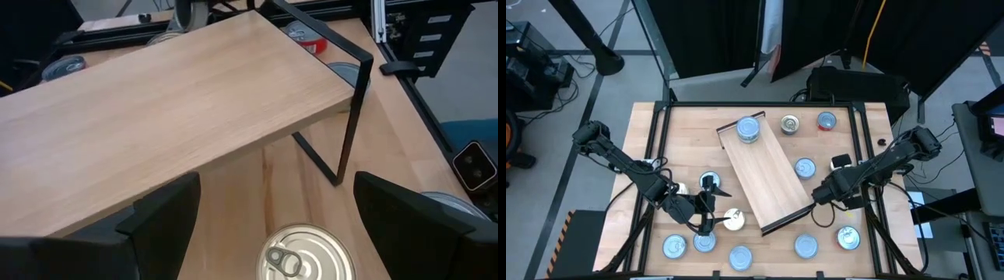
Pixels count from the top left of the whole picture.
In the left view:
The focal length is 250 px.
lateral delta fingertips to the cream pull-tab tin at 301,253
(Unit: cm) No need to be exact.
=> 4 centimeters to the right
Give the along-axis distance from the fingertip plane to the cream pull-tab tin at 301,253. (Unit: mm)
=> about 84 millimeters
